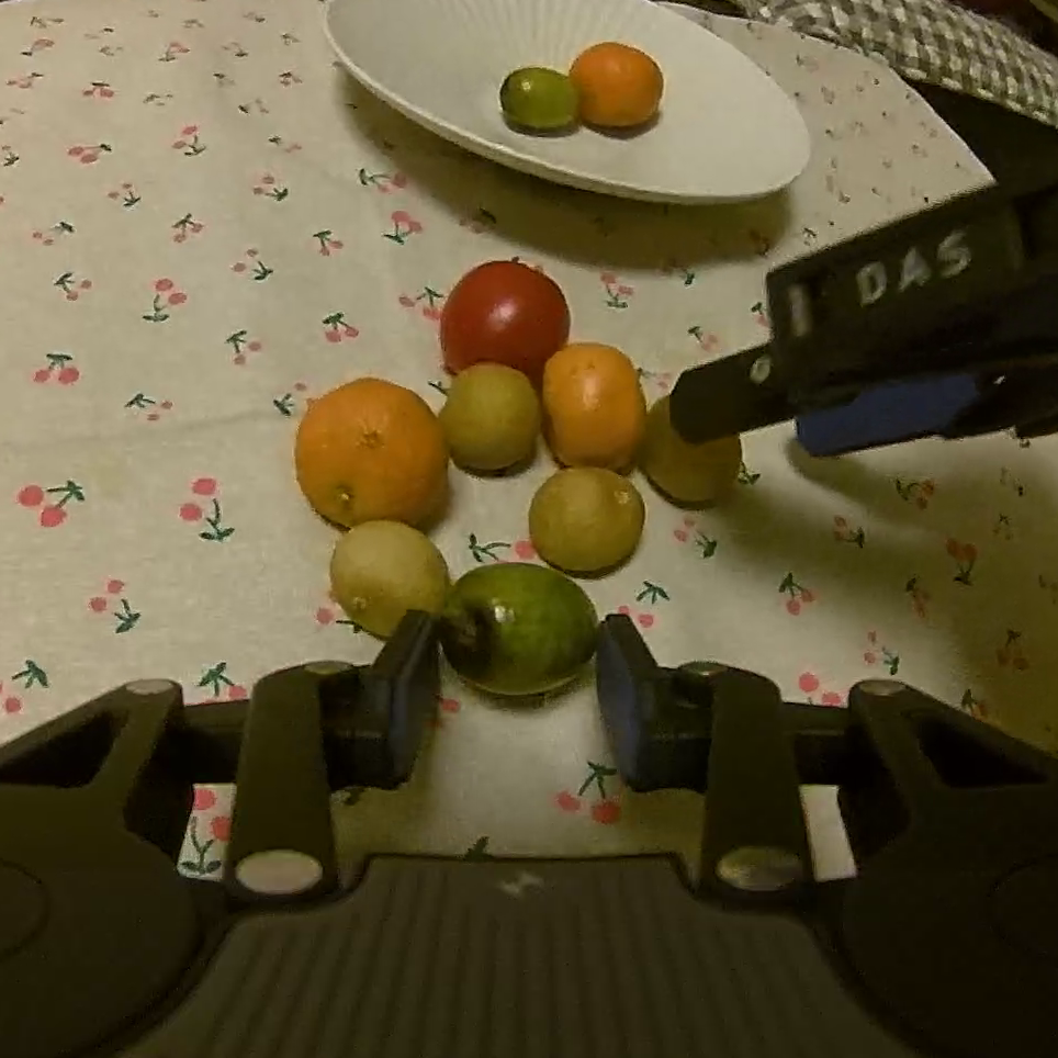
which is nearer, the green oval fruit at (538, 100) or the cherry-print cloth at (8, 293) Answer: the cherry-print cloth
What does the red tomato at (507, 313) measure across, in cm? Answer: 4 centimetres
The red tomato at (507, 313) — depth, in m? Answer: 0.22 metres
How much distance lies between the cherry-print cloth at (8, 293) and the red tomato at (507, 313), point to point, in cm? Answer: 16 centimetres
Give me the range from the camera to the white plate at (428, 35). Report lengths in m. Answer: 0.33 metres
